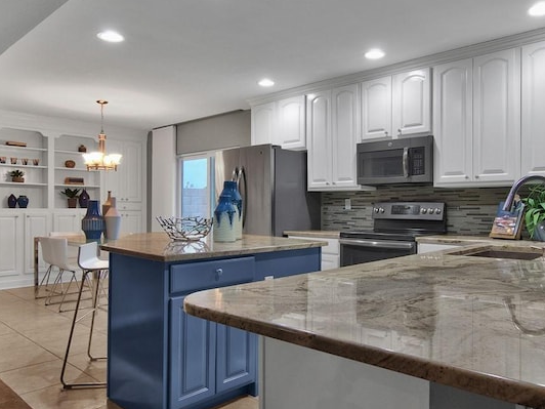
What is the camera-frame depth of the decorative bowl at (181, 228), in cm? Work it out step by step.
Opposite edges: (158, 223), (213, 223)
True size across the line of sight ≈ 32.3 cm
Apparent size = 213 - 158 = 55 px
Focal length ≈ 430 px
Depth = focal length · true size / apparent size = 430 · 32.3 / 55 = 252.5 cm
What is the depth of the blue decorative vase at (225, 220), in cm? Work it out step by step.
Opposite edges: (222, 192), (220, 242)
True size across the line of sight ≈ 29.4 cm
Apparent size = √((222 - 220)² + (242 - 192)²) = 50 px
Depth = focal length · true size / apparent size = 430 · 29.4 / 50 = 252.8 cm
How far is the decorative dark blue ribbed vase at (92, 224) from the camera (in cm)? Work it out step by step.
Opposite edges: (92, 199), (92, 241)
True size across the line of sight ≈ 26.8 cm
Apparent size = 241 - 199 = 42 px
Depth = focal length · true size / apparent size = 430 · 26.8 / 42 = 274.4 cm
